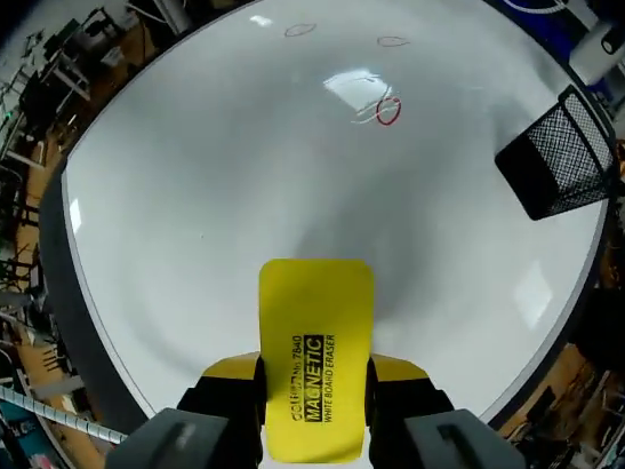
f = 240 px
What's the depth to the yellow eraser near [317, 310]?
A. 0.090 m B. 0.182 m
A
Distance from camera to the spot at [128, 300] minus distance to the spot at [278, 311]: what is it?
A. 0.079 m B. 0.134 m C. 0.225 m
A
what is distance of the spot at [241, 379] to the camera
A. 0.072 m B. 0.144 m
A
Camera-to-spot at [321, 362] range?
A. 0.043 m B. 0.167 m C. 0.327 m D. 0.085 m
D
